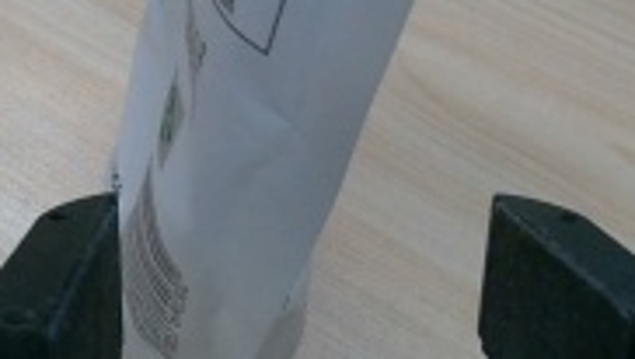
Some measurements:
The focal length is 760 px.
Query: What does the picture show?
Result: A pale, wrinkled plastic-looking package with printing on it stands between two dark gripper fingers, with a light wood-grain surface behind.
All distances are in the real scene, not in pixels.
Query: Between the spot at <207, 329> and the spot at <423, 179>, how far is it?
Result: around 3.9 inches
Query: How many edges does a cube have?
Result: Twelve edges.
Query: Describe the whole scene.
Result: A pale package with blurry printed text and a dark outlined shape extends past the top and bottom of the view. Dark gripper fingers are at the left and right edges, with the package close to the left one. The background is a light wood-grain surface.
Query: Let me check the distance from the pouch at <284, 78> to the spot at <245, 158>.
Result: around 0.5 inches
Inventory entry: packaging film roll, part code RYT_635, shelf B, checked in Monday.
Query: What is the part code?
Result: The part code is RYT_635.
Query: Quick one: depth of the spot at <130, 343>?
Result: around 5.6 inches
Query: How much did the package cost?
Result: Can't tell from the photo.
